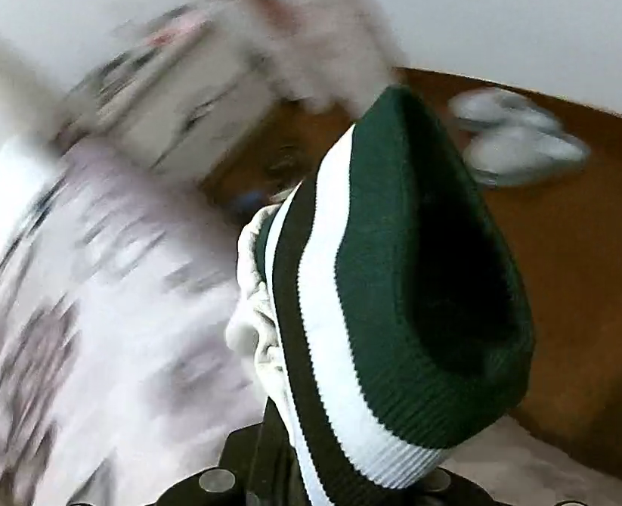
**Question:** Is it pixel (146, 430) or pixel (315, 142) that's closer to the camera?
**Answer:** It's pixel (146, 430).

**Question:** Tell me the distance from the camera to pixel (278, 502).
**Answer:** Its depth is about 7.7 cm.

**Question:** What's the camera depth reading for pixel (110, 44)?
**Answer:** I'd say 149.4 cm.

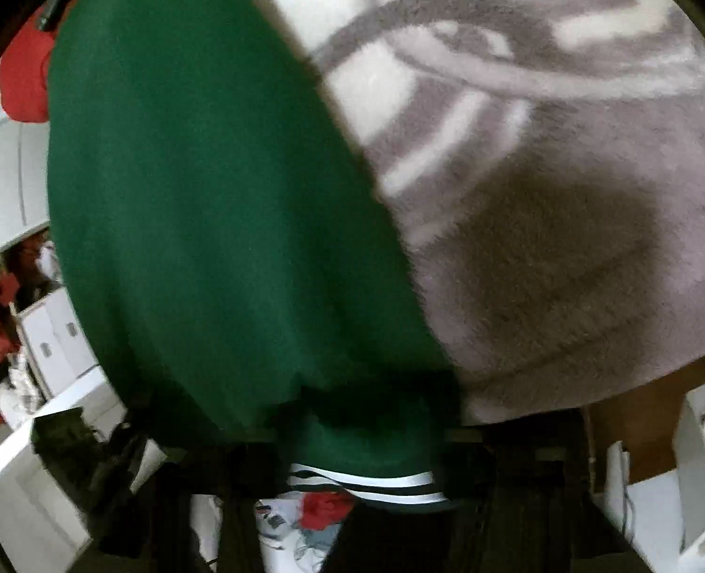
**Question:** Is it pixel (318, 318) or pixel (162, 295) that's closer to the camera?
**Answer:** It's pixel (318, 318).

**Question:** Tell me the distance from the camera to pixel (322, 158).
**Answer:** Its depth is about 15.1 cm.

**Question:** What's the camera depth reading for pixel (230, 106)?
**Answer:** I'd say 14.6 cm.

